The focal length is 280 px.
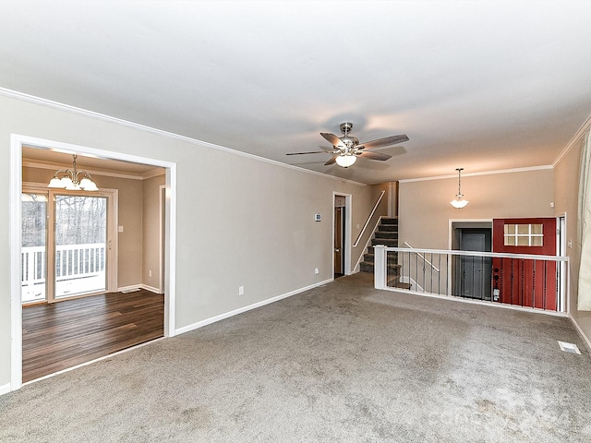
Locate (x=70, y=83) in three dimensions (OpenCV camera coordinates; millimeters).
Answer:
(-1786, -1096, 2244)

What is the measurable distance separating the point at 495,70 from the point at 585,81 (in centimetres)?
83

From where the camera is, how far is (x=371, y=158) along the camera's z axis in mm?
3293

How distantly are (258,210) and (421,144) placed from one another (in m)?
2.67

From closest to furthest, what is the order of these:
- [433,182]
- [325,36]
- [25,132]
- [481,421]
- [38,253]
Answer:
[325,36], [481,421], [25,132], [38,253], [433,182]

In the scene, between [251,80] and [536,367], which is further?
[536,367]

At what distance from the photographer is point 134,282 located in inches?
244

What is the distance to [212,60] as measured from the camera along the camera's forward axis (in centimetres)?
192

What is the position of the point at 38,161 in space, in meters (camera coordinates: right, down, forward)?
(-4.50, -1.06, 4.95)

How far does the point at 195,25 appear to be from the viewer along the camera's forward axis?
157 centimetres

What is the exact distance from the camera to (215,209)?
4090 millimetres

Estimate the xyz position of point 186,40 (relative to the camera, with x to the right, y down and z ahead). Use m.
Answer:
(-0.65, -1.09, 1.70)

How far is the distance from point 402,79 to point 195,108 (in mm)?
1872

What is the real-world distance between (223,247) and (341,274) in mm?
4064

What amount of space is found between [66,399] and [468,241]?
27.3 ft

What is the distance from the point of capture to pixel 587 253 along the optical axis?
2.80m

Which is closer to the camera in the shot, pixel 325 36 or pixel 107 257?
pixel 325 36

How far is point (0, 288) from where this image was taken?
2.38m

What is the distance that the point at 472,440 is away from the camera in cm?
187

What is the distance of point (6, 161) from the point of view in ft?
7.83

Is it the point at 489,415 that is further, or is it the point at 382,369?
the point at 382,369

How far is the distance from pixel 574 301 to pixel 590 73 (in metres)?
3.17

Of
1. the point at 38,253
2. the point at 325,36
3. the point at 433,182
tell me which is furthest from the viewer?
the point at 433,182
